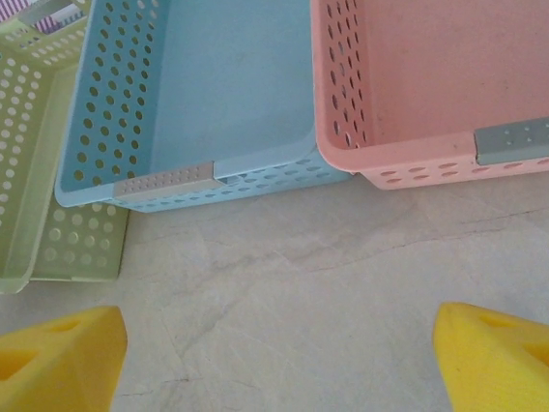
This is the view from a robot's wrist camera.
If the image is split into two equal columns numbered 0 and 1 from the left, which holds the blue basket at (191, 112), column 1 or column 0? column 0
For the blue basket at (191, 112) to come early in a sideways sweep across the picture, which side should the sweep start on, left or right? left
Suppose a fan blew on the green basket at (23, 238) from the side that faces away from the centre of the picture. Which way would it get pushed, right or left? right
